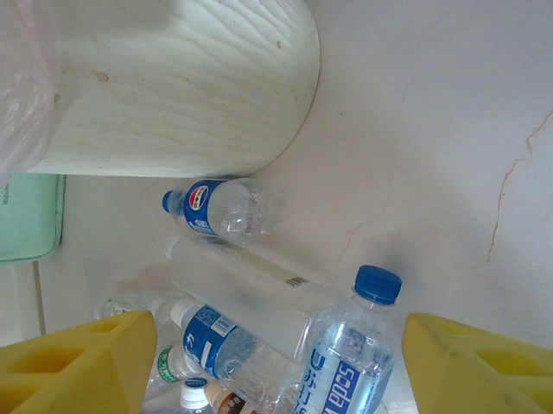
depth at the blue-capped soda bottle at pixel <354, 353>: 9.6 in
nearer to lens (the bin at pixel <190, 95> / the spot at pixel <454, 212>): the bin at pixel <190, 95>
the spot at pixel <162, 74> vs the spot at pixel <93, 224> nearer: the spot at pixel <162, 74>
depth reading for the spot at pixel <61, 266>: 25.2 in
the spot at pixel <241, 249> depth from viewpoint: 13.7 in
